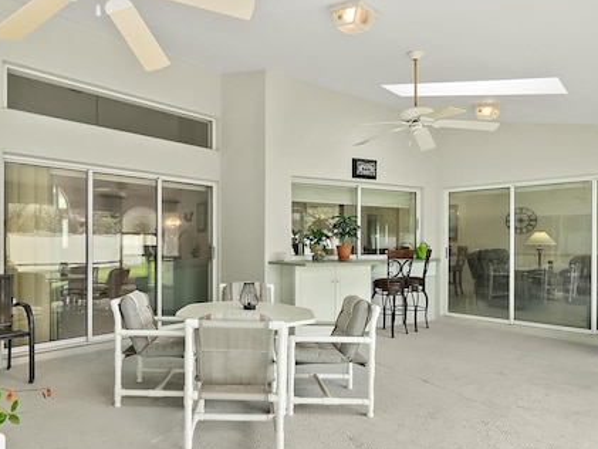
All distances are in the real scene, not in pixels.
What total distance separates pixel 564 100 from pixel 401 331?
3.35 meters

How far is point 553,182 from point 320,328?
368 centimetres

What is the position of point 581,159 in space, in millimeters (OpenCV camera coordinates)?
(3519, -798, 6236)

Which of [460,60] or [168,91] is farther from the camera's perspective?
[168,91]

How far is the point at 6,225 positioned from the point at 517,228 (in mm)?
6467

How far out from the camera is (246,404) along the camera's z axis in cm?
331

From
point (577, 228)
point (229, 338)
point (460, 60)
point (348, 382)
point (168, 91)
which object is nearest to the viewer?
point (229, 338)

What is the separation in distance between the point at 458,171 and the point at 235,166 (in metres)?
3.55

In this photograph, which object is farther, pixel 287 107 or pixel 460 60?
pixel 287 107

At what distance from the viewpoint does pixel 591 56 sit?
13.3 feet

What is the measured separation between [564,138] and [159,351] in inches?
227

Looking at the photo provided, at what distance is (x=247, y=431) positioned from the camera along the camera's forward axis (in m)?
2.85

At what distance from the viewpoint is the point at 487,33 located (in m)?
3.92

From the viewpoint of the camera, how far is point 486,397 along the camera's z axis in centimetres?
376

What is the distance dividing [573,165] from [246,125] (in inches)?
165

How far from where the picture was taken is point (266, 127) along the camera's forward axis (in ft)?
18.7

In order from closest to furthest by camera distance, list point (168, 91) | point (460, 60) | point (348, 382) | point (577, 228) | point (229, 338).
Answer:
point (229, 338) < point (348, 382) < point (460, 60) < point (168, 91) < point (577, 228)

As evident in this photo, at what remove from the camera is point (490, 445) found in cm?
285

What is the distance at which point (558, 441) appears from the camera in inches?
117

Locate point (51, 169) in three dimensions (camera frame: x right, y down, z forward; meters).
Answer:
(-2.53, -0.56, 4.47)

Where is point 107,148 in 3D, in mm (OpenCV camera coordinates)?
(-2099, -827, 4832)

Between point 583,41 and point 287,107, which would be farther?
point 287,107

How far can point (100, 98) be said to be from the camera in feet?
16.1
